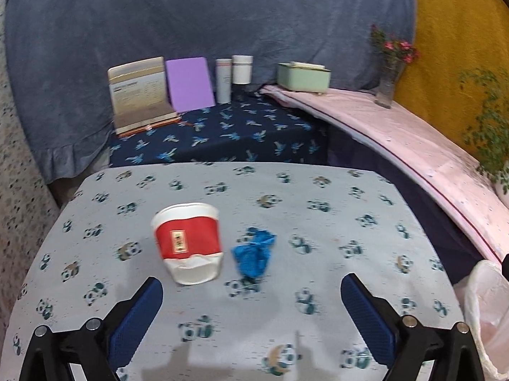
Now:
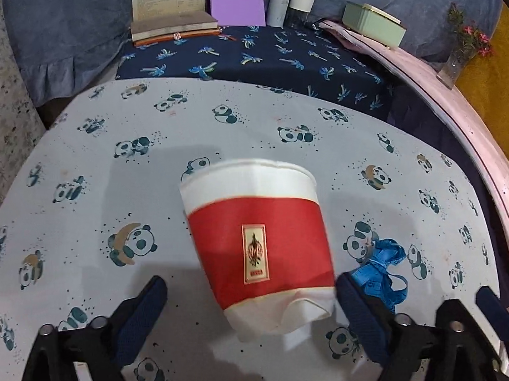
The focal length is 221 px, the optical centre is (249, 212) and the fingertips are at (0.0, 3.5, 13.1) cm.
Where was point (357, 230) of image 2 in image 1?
[248, 232]
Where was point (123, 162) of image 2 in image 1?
[123, 216]
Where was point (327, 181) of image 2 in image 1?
[230, 210]
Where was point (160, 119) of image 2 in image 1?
[140, 192]
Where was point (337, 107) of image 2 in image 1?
[249, 164]
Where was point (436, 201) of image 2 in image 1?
[328, 204]
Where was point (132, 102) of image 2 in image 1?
[123, 183]
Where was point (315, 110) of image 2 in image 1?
[231, 170]
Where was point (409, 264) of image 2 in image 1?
[290, 245]
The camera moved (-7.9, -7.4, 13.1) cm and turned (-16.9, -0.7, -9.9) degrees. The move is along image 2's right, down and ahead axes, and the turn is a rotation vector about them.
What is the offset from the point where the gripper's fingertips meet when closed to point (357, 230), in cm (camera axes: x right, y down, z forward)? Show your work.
Match in image 1: (248, 232)
Lens distortion: too large to triangulate
Depth ≈ 15.6 cm
Right of the camera ≈ 8.4 cm
Down from the camera ≈ 1.4 cm
From the fingertips = (right, down, depth) − fingertips = (8.4, 1.4, 15.6) − (0.0, 3.5, 13.1) = (8.4, -2.1, 2.5) cm
Between the fingers? no
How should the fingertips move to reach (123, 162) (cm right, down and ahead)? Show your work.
Match in image 1: (123, 216)
Lens distortion: large, but it has little effect on this depth
With the camera's turn undone = (123, 216) rotated by (16.9, 0.7, 9.9) degrees = (127, 127)
Shift in y = 127 − 162 = -35 px
Pixels from centre = 127 − 212 = -85 px
Depth = (focal length × move down − pixels from centre × move ahead) / shift = (221 × (-7.4) − (-85) × 13.1) / (-35) = (-1635.4 − (-1113.5)) / (-35) = -521.9 / (-35) = 14.9 cm
Right of the camera ≈ -9.9 cm
Down from the camera ≈ -3.9 cm
From the fingertips = (right, down, depth) − fingertips = (-9.9, -3.9, 14.9) − (0.0, 3.5, 13.1) = (-9.9, -7.4, 1.8) cm
Between the fingers? no
